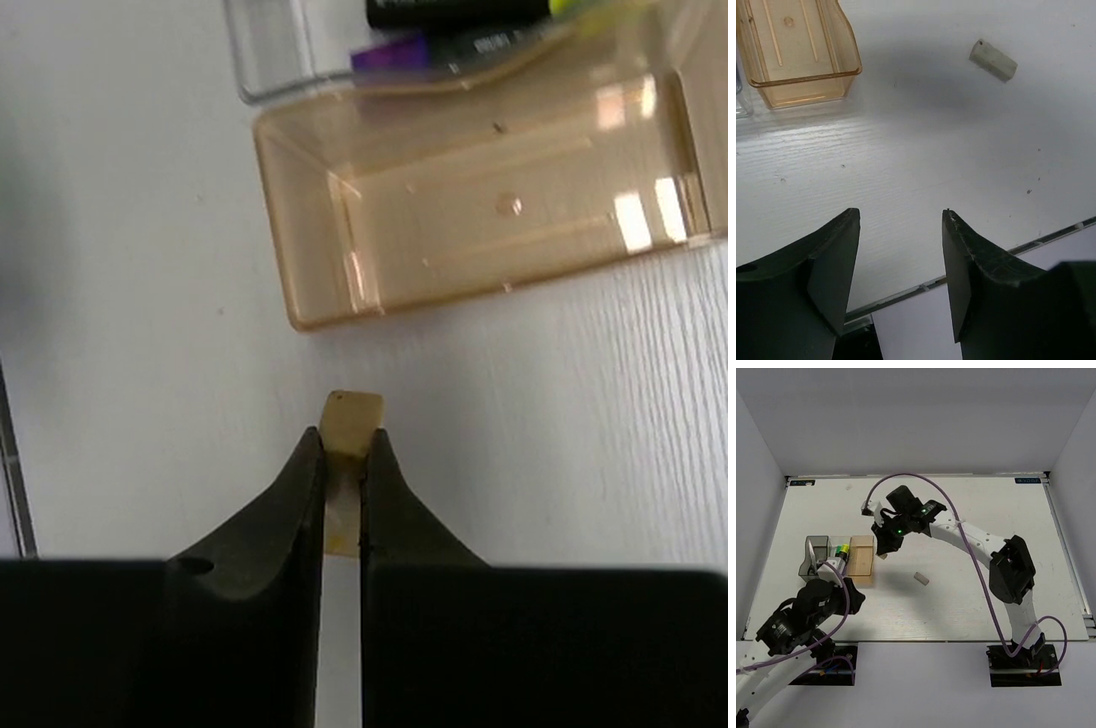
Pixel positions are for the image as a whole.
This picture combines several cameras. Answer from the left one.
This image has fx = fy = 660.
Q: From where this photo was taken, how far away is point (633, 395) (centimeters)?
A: Approximately 26.4 cm.
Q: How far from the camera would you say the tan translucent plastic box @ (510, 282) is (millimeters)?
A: Approximately 271 mm.
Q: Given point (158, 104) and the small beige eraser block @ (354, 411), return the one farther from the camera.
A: Point (158, 104).
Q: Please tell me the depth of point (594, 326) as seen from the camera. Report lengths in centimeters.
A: Approximately 26.8 cm.
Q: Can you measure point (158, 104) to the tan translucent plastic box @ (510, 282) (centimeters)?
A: Approximately 19.1 cm.
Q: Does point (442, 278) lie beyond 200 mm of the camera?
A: Yes.
